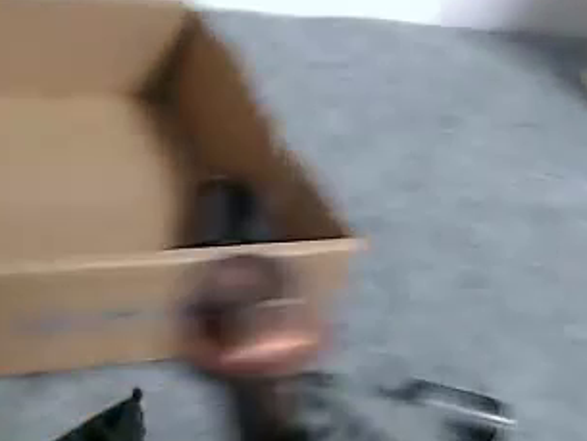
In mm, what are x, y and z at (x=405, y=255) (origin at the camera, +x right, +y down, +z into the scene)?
(49, 15, 389)

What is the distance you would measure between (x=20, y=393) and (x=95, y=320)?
0.034 m

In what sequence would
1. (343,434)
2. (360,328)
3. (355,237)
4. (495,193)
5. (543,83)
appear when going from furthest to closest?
(543,83)
(495,193)
(360,328)
(355,237)
(343,434)

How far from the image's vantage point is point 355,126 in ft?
1.495

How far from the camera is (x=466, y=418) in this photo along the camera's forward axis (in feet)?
1.051

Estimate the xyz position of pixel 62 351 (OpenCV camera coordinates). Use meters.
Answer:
(-0.073, 0.041, 0.267)

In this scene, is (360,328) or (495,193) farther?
(495,193)

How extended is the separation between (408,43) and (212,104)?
20.4 centimetres

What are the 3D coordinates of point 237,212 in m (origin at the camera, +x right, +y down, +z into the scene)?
(-0.022, -0.003, 0.347)

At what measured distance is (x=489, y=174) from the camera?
46.4cm

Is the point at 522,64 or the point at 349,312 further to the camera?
the point at 522,64

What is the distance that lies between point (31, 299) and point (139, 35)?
0.175 meters

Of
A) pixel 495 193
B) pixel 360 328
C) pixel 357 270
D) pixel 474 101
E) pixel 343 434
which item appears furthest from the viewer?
pixel 474 101

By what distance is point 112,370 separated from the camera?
28.3 centimetres

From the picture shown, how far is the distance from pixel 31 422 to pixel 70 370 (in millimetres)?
25

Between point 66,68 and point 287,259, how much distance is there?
0.156m

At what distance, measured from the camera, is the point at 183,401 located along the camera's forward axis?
284 mm

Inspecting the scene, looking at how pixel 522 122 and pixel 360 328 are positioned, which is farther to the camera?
pixel 522 122

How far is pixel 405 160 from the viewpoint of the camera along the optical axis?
1.466ft

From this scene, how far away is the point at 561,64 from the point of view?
1.972ft

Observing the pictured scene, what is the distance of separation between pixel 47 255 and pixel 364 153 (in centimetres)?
18.5

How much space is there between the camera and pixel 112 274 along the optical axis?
25.1 cm

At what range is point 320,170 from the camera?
0.414 meters
